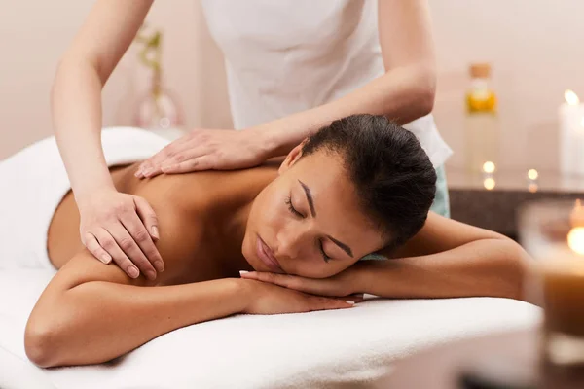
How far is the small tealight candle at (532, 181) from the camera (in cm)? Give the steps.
Opposite edges: (532, 168), (532, 192)
Physical span: about 8.7 cm
Span in the image = 192 - 168 = 24 px
Focal length: about 770 px
Depth = focal length * physical span / span in the image = 770 * 8.7 / 24 = 279.1 cm
